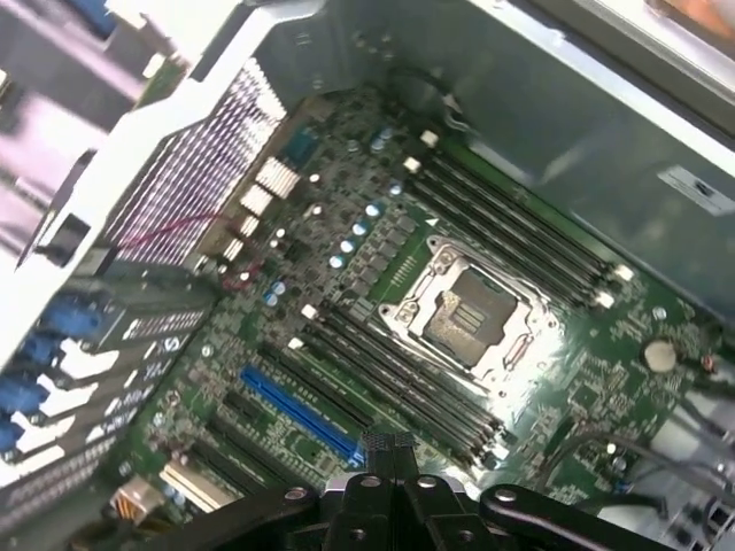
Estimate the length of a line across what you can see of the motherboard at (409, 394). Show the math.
Real size ≈ 26.3 cm
Endpoints: (201, 244), (533, 484)
Size in the image = √((533 − 201)² + (484 − 244)²) = 410 px
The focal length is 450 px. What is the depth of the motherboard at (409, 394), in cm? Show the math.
Distance = focal length × real size / size in the image = 450 × 26.3 / 410 = 28.9 cm
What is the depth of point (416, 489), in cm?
10.6
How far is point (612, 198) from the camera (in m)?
0.239
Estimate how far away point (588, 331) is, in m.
0.294
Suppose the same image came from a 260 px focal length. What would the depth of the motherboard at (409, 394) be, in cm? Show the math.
Distance = focal length × real size / size in the image = 260 × 26.3 / 410 = 16.7 cm
